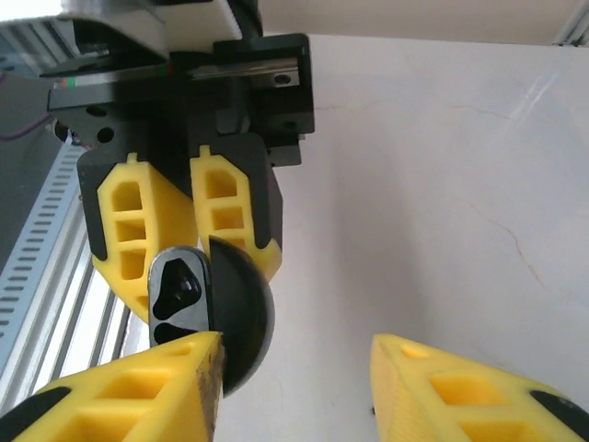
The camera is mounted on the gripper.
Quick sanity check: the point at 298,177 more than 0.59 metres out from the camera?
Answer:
No
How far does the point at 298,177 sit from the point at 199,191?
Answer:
About 0.327 metres
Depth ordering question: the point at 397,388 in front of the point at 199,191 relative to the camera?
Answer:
Yes
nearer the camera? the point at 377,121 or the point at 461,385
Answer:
The point at 461,385
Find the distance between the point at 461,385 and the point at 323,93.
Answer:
About 0.518 metres
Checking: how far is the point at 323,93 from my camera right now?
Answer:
About 0.538 metres
